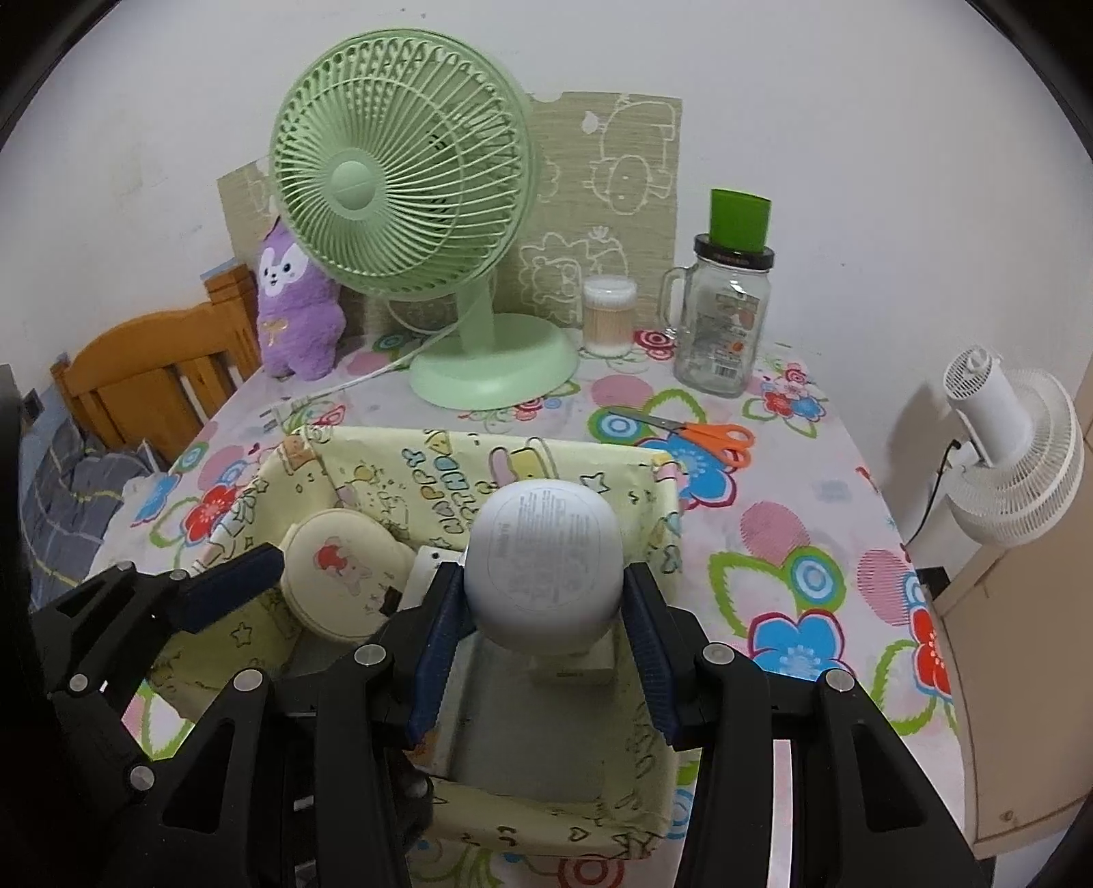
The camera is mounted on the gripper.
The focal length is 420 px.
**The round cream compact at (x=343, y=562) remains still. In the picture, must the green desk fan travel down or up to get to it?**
Down

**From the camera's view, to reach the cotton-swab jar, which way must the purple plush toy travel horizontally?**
Right

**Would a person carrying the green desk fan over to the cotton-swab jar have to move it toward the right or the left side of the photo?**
Right

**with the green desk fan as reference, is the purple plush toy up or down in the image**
Down

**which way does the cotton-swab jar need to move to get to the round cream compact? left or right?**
Left

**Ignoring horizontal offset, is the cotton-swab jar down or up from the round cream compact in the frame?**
Up

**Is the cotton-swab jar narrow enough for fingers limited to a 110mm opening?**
Yes

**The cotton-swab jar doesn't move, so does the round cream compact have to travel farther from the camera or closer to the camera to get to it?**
Farther

